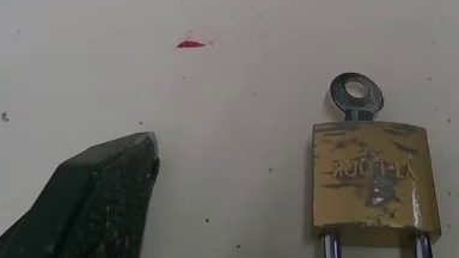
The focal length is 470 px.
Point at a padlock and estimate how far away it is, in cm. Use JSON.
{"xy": [375, 200], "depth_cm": 8.9}
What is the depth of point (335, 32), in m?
0.12
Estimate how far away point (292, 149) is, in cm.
10.6
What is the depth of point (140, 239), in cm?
9.3
